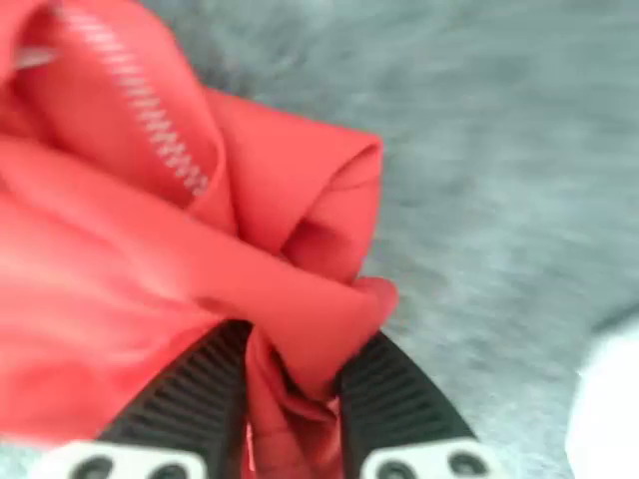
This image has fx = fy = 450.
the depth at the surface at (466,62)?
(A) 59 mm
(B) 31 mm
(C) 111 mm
(C)

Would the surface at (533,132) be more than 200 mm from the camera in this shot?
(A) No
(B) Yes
(A)

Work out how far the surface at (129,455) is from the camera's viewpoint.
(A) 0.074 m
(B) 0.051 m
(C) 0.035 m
(A)

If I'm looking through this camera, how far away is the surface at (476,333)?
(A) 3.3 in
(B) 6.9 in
(B)

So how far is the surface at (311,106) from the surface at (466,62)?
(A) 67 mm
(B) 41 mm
(B)

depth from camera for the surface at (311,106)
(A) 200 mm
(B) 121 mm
(B)

